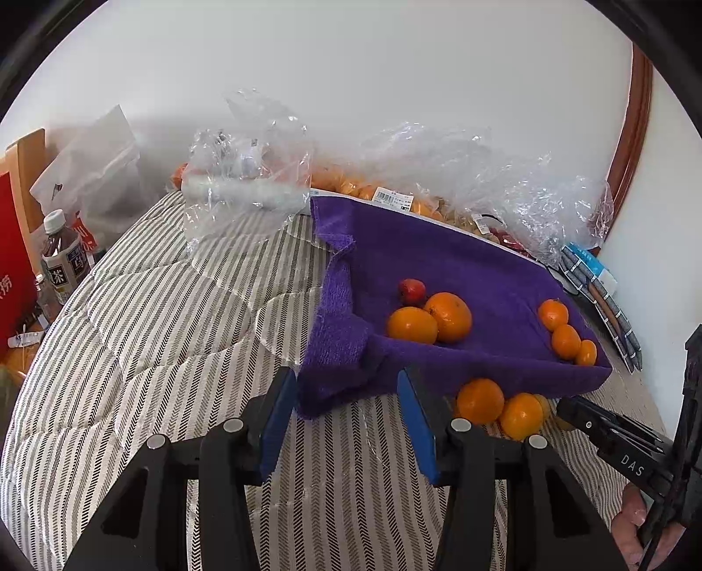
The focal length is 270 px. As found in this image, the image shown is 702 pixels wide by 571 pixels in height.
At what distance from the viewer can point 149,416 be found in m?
0.109

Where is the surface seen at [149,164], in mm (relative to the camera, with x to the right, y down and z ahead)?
(-380, -271, 362)

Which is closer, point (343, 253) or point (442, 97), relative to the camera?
point (343, 253)

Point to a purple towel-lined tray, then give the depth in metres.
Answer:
(439,264), 0.299 metres

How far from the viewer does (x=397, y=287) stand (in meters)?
0.243

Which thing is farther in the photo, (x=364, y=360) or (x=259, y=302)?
(x=259, y=302)

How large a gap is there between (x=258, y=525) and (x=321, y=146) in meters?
0.466

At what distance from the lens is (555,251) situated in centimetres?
35.3

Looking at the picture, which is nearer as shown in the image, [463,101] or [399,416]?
[399,416]

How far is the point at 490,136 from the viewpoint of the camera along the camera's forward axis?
37.6 centimetres

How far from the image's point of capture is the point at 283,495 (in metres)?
0.104

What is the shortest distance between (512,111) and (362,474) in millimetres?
602

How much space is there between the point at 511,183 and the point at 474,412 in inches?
17.05

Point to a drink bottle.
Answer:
(62, 255)

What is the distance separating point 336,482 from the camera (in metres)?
0.115

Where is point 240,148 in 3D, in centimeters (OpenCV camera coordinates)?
(-11.8, -17.3, 24.6)

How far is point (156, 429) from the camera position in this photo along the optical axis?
0.345 feet

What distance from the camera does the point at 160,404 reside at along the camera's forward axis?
117 millimetres

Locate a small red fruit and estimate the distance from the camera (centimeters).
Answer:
[411,291], 21.8 centimeters

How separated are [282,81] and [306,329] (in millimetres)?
401
